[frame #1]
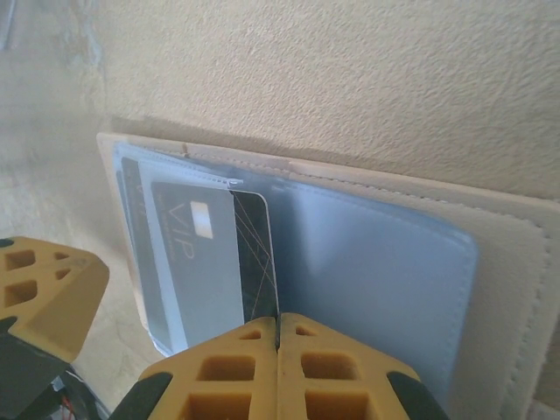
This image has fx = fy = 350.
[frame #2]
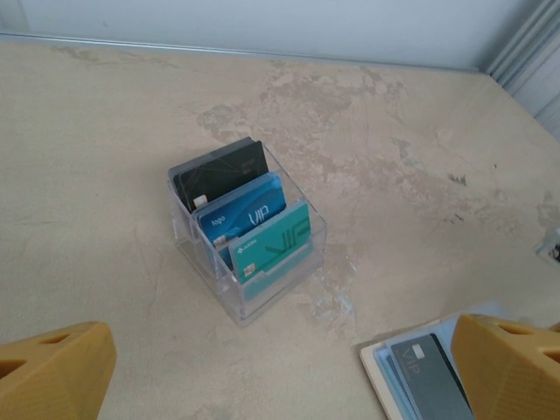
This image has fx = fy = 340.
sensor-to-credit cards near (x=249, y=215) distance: 11.3 inches
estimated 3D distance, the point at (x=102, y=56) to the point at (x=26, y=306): 13.1 inches
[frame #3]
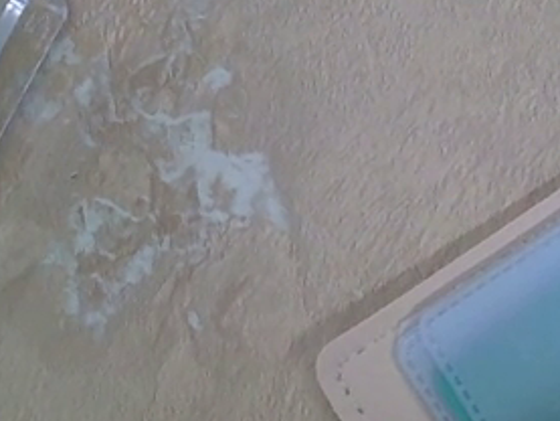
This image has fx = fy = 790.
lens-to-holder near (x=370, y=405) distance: 4.6 inches
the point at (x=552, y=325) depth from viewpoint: 4.2 inches
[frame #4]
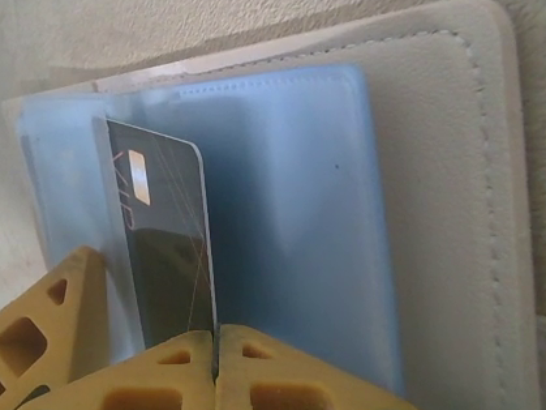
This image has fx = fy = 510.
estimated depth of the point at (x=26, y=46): 6.1 inches
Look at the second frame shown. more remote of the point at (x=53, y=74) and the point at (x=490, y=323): the point at (x=53, y=74)
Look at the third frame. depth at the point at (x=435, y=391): 4.4 inches
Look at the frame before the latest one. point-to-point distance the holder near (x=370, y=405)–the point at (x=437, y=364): 0.5 inches
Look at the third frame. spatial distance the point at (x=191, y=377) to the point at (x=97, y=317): 0.8 inches
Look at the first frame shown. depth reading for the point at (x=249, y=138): 3.9 inches
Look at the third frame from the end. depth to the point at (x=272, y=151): 16.2 inches
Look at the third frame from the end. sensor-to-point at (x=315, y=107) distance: 19.3 inches
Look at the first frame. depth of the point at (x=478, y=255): 2.6 inches
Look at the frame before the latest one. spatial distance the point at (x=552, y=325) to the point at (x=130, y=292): 2.6 inches
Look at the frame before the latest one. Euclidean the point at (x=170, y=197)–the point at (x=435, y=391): 2.1 inches
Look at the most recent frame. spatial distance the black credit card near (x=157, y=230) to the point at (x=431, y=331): 2.2 inches
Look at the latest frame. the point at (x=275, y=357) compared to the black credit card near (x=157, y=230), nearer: the point at (x=275, y=357)
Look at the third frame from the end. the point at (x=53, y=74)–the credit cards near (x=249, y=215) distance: 12.2 inches
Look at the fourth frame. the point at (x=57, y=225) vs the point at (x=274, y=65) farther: the point at (x=57, y=225)
